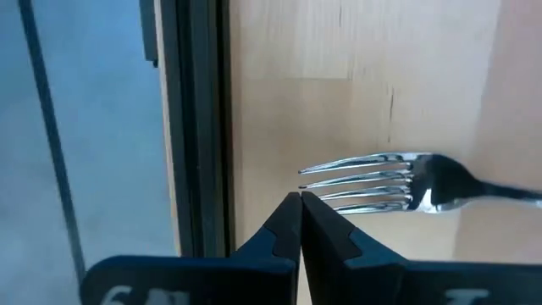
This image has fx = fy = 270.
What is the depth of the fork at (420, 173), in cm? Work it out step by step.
True size ≈ 2.5 cm
Opposite edges: (420, 152), (420, 211)
Apparent size = 211 - 152 = 59 px
Depth = focal length · true size / apparent size = 270 · 2.5 / 59 = 11.4 cm
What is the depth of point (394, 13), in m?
0.10
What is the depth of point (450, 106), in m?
0.10
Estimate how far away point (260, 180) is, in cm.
13.2
